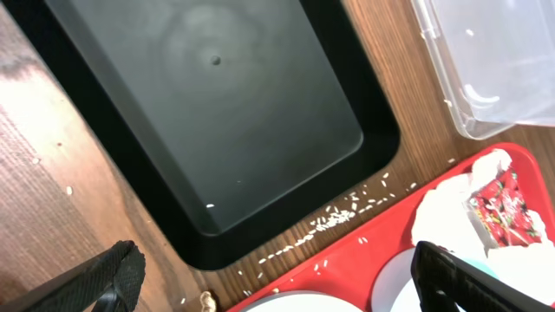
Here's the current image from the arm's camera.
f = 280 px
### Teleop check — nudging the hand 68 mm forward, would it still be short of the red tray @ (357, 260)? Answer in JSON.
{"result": true}

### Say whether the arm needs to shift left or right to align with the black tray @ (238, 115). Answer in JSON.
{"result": "left"}

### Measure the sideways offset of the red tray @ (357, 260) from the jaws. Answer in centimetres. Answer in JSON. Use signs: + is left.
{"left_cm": -7.6}

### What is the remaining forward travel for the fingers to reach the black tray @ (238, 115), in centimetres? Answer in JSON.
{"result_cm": 14.9}

